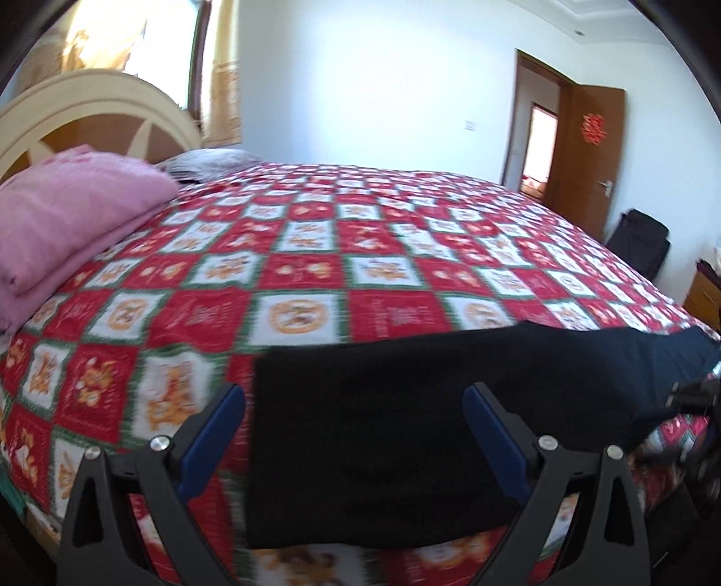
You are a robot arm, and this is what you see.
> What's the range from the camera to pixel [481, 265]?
Approx. 0.398m
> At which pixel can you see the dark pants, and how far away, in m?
[405, 428], 0.148m
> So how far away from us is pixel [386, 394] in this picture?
Approx. 0.163m
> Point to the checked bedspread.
[293, 253]
